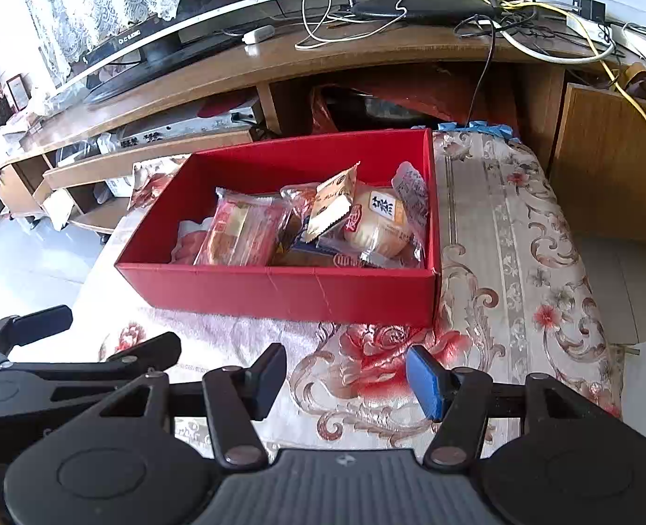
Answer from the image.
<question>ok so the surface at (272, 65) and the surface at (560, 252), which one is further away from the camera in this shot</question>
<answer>The surface at (272, 65)</answer>
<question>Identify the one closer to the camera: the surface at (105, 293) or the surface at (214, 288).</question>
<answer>The surface at (214, 288)</answer>
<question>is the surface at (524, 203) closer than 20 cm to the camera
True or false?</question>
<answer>False</answer>
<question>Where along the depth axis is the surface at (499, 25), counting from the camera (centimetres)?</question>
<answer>32.3 cm</answer>
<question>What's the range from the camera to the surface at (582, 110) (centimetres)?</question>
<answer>30.1 cm</answer>
